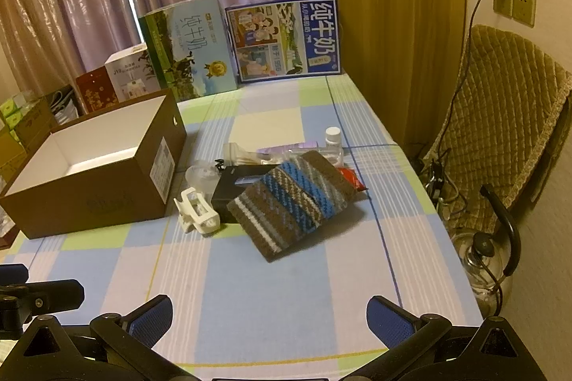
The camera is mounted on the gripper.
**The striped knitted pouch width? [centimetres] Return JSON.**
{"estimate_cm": 8.8}

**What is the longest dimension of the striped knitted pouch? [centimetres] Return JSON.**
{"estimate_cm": 13.6}

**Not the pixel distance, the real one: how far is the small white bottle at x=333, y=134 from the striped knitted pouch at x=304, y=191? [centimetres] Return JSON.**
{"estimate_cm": 15.9}

